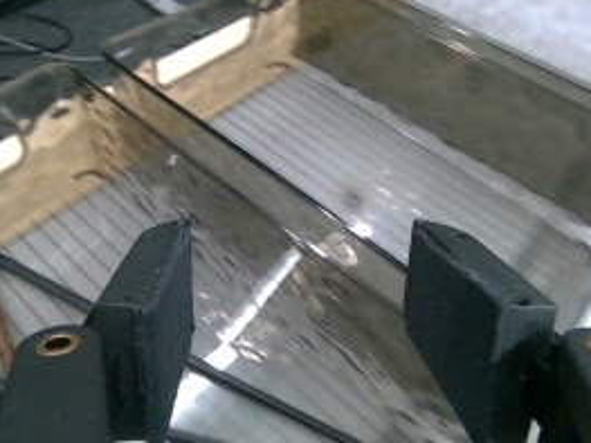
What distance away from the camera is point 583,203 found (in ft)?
0.98

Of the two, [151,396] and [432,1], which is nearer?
[151,396]

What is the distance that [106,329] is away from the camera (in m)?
0.07

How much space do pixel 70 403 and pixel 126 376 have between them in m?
0.02

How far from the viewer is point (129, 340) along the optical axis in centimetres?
6.9

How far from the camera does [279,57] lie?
1.210ft

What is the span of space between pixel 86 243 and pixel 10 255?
39 mm

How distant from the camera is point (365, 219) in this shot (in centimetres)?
29.5

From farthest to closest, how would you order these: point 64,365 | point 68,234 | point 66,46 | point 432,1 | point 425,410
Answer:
point 66,46
point 432,1
point 68,234
point 425,410
point 64,365

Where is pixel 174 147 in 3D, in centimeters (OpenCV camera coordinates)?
(-5.4, -3.3, 21.1)

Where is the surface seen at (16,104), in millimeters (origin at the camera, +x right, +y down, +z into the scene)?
(-136, -57, 227)

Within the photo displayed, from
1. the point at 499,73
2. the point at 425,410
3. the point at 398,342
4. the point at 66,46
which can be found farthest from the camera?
the point at 66,46

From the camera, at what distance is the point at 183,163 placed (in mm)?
212

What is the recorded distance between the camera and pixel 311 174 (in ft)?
1.02

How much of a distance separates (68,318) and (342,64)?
249 millimetres

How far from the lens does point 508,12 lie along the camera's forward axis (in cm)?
41.9

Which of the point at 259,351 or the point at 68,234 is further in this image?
the point at 68,234

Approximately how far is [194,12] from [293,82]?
0.10m

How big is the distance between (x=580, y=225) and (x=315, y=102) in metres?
0.19

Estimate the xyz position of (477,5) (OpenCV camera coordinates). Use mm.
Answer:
(155, -186, 432)

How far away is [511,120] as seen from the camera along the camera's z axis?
0.29 m

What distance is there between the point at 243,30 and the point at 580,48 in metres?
0.27

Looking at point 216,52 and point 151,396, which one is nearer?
point 151,396
